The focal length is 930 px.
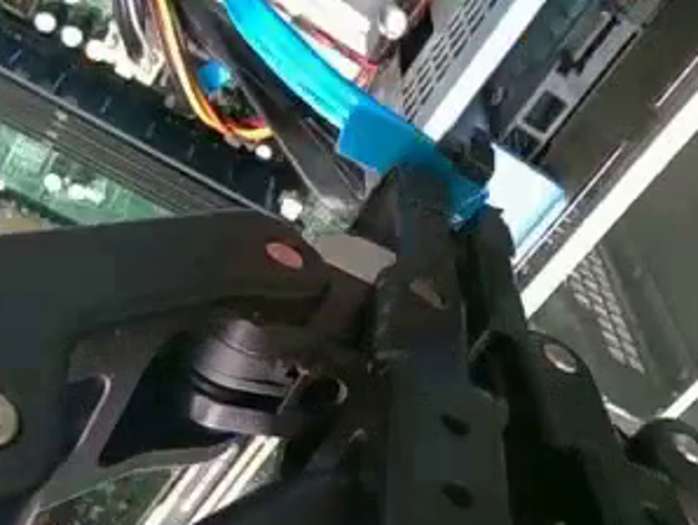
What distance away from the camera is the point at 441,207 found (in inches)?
5.74

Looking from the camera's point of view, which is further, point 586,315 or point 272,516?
point 586,315

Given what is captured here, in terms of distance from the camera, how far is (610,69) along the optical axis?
17.9cm

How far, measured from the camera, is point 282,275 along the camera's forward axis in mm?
107

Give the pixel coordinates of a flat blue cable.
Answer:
(272,41)

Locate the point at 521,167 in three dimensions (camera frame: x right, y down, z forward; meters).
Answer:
(0.034, -0.019, 0.183)

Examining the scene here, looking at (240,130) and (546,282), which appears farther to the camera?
(240,130)

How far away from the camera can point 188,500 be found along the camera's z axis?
0.33m

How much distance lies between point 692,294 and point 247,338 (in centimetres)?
18.5

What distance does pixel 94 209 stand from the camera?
35.0 cm

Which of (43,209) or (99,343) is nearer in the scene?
(99,343)

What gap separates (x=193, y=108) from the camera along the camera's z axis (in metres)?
0.31

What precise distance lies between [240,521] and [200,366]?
0.100 feet

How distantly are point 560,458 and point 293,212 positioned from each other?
23.1cm

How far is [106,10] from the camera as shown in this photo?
305 mm

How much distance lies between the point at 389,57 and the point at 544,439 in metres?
0.17

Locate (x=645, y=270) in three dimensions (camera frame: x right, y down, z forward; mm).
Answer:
(91, 3, 283)

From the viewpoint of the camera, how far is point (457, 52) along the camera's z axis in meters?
0.20
